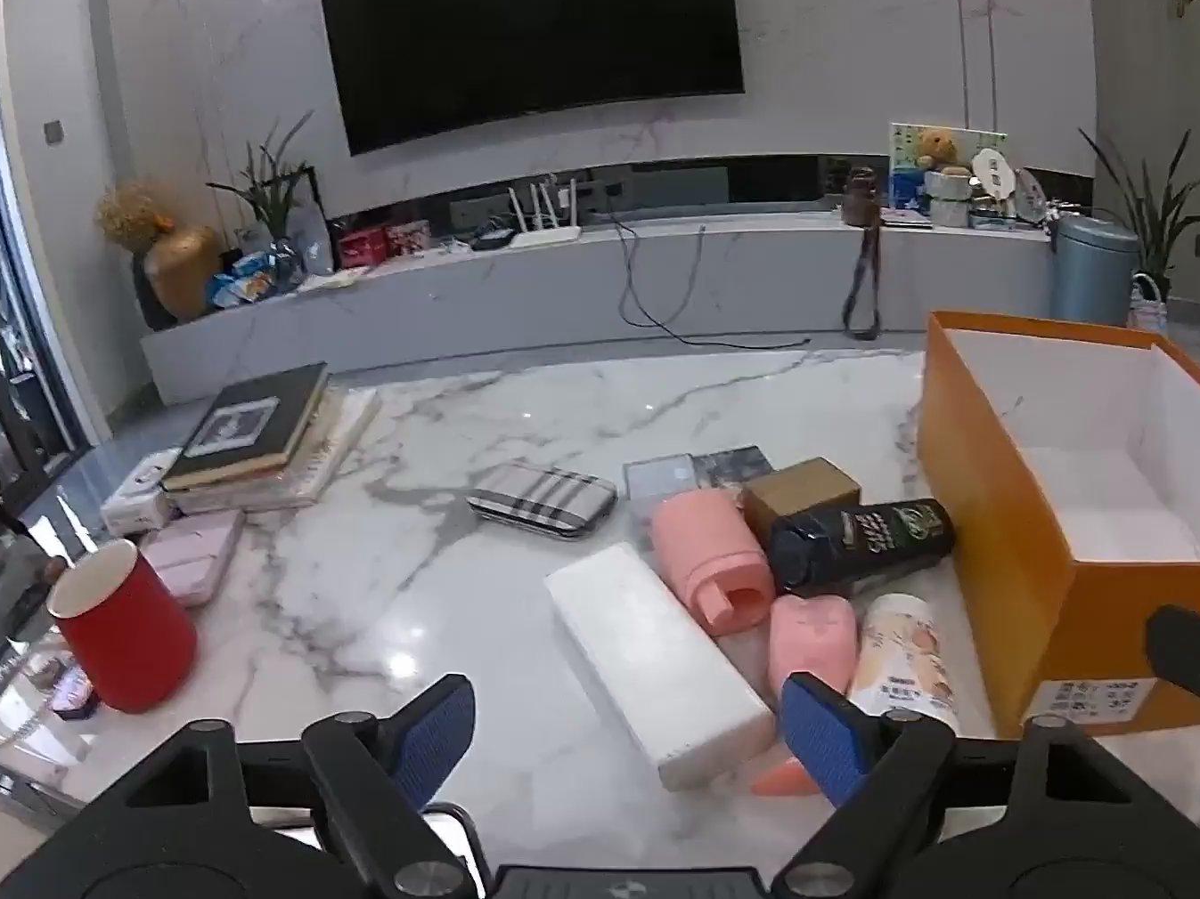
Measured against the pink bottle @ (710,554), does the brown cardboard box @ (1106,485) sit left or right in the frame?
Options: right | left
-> right
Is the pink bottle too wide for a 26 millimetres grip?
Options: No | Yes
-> Yes
